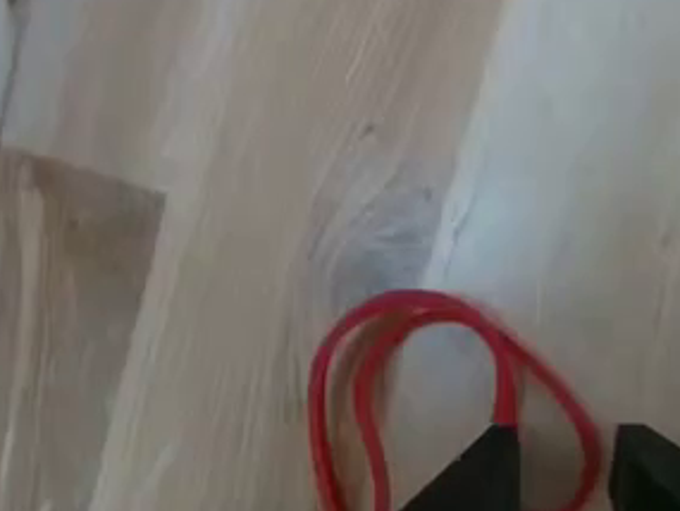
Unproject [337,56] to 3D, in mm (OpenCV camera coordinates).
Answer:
(0, -29, 120)

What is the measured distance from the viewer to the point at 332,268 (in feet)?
0.39

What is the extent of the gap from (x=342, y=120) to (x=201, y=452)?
55 mm

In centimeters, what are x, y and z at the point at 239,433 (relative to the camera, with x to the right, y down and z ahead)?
(-1.5, 2.7, 12.2)

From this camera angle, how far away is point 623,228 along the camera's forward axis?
0.10 m

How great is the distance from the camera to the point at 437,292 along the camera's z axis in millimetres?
112

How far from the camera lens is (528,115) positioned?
109mm

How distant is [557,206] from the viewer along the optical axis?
0.349 feet

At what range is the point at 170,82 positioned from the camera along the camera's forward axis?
0.13 m

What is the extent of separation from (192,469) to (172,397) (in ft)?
0.04

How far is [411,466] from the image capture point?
112 mm

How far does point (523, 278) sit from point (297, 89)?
44 millimetres

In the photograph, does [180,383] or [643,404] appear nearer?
[643,404]

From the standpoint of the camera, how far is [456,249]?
111mm

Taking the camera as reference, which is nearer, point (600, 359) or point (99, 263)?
point (600, 359)

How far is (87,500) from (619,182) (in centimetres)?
9.7

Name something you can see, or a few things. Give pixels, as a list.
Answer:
- small red rubber band (428, 419)
